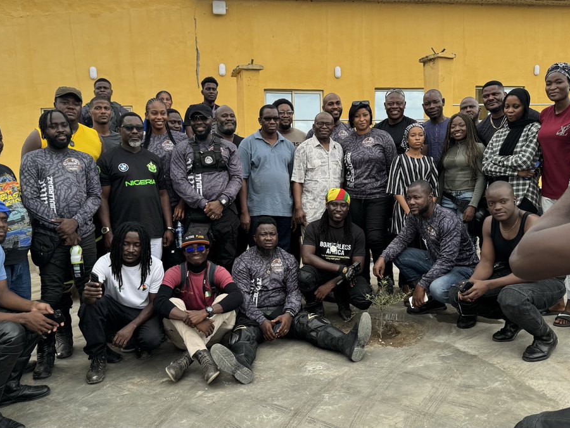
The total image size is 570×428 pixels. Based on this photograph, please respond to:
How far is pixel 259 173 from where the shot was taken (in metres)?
5.54

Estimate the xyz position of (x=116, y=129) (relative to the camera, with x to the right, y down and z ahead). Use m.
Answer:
(-2.10, -1.06, 6.55)

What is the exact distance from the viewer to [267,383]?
3787 mm

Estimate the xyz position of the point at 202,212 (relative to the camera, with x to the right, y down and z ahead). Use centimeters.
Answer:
(-81, -1, 511)

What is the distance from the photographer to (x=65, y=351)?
446 cm

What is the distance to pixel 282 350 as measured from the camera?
4.40m

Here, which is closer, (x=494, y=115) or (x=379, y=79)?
(x=494, y=115)

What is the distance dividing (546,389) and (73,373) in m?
3.46

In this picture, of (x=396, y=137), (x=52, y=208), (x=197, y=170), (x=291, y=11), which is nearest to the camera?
(x=52, y=208)

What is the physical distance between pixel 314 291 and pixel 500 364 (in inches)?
71.5

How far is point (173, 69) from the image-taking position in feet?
37.5

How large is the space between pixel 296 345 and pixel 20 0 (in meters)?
9.95

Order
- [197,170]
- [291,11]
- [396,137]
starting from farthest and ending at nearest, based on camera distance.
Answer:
[291,11]
[396,137]
[197,170]

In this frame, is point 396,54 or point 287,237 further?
point 396,54

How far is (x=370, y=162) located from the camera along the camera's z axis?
5.61 metres

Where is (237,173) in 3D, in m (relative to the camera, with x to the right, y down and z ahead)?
(-0.47, -0.41, 5.26)

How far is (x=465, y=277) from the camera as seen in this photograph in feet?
16.2

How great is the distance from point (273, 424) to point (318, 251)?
2293mm

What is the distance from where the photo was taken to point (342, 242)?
5202 millimetres

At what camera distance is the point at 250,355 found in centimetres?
405

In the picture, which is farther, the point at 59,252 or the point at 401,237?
the point at 401,237

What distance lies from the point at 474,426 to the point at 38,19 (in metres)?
11.2

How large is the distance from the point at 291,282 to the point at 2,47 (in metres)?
9.23
